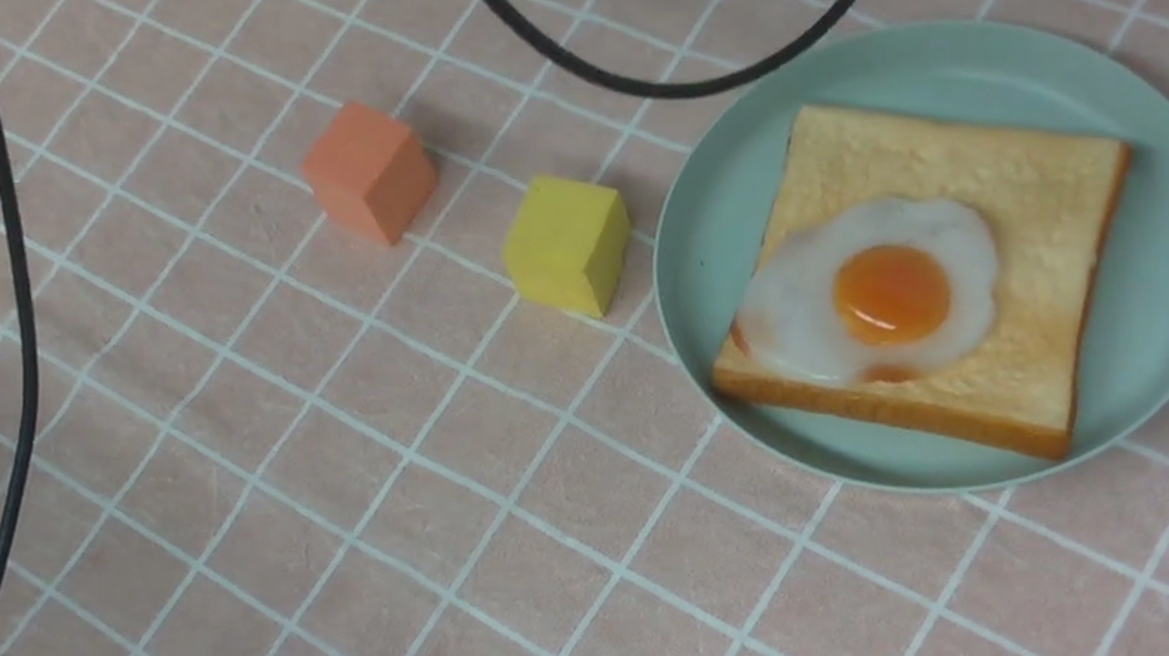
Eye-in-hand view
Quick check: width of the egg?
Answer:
8.1 cm
